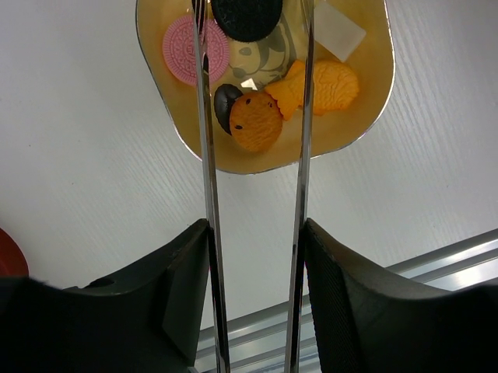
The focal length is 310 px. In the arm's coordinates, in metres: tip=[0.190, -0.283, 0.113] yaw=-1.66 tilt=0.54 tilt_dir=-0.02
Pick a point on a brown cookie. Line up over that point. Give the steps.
Brown cookie: at (254, 116)
Where the gripper would land: (261, 170)
Error right in the picture ≈ -0.004 m
Error up in the picture ≈ 0.046 m
Picture right, in the arm's axes = (cos(yaw), sin(yaw)) = (cos(-1.66), sin(-1.66)) = (-0.089, -0.996)
Picture up, in the arm's axes = (-sin(yaw), cos(yaw)) = (0.996, -0.089)
Move = error right * picture right + error up * picture up = -0.004 * (-0.089, -0.996) + 0.046 * (0.996, -0.089) = (0.046, 0.000) m
Target = tip + move = (0.190, -0.283) + (0.046, 0.000) = (0.236, -0.283) m
Distance to move = sqrt(0.046^2 + 0.000^2) = 0.046 m
Already lined up (within 0.02 m)? 0.046 >= 0.02, so no
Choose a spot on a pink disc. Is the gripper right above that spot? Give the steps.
Pink disc: at (179, 52)
Where the gripper would land: (261, 170)
Error right in the picture ≈ -0.053 m
Error up in the picture ≈ 0.087 m
Picture right, in the arm's axes = (cos(yaw), sin(yaw)) = (cos(-1.66), sin(-1.66)) = (-0.089, -0.996)
Picture up, in the arm's axes = (-sin(yaw), cos(yaw)) = (0.996, -0.089)
Move = error right * picture right + error up * picture up = -0.053 * (-0.089, -0.996) + 0.087 * (0.996, -0.089) = (0.091, 0.045) m
Target = tip + move = (0.190, -0.283) + (0.091, 0.045) = (0.281, -0.238) m
Distance to move = sqrt(0.091^2 + 0.045^2) = 0.102 m
Lined up (within 0.02 m)? 0.102 >= 0.02, so no
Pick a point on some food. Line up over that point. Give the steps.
Food: at (247, 21)
Where the gripper would land: (261, 170)
Error right in the picture ≈ -0.008 m
Error up in the picture ≈ 0.105 m
Picture right, in the arm's axes = (cos(yaw), sin(yaw)) = (cos(-1.66), sin(-1.66)) = (-0.089, -0.996)
Picture up, in the arm's axes = (-sin(yaw), cos(yaw)) = (0.996, -0.089)
Move = error right * picture right + error up * picture up = -0.008 * (-0.089, -0.996) + 0.105 * (0.996, -0.089) = (0.105, -0.001) m
Target = tip + move = (0.190, -0.283) + (0.105, -0.001) = (0.295, -0.284) m
Distance to move = sqrt(0.105^2 + (-0.001)^2) = 0.105 m
Already lined up (within 0.02 m)? 0.105 >= 0.02, so no
